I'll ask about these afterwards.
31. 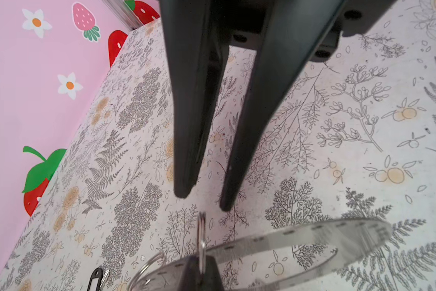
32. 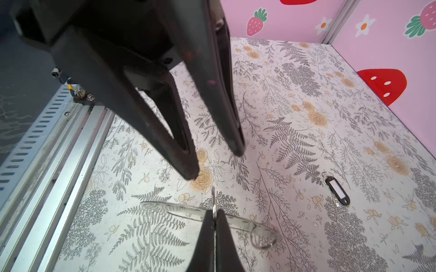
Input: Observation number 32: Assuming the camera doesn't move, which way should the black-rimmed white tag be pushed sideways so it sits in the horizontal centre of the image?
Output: left
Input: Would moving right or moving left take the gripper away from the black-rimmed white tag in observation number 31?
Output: right
